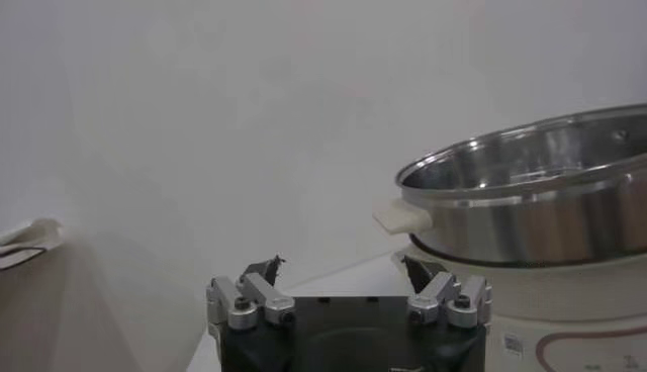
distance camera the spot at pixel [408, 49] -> 26.4 inches.
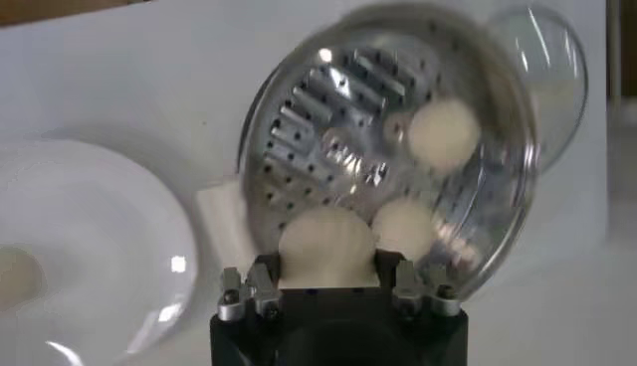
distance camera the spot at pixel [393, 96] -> 14.1 inches.
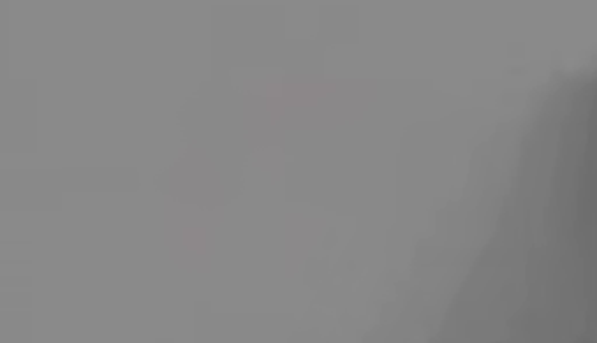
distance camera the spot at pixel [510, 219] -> 27.4 inches.
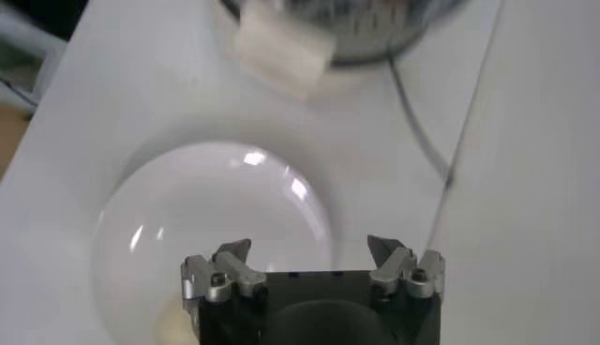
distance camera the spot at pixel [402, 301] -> 5.8 inches.
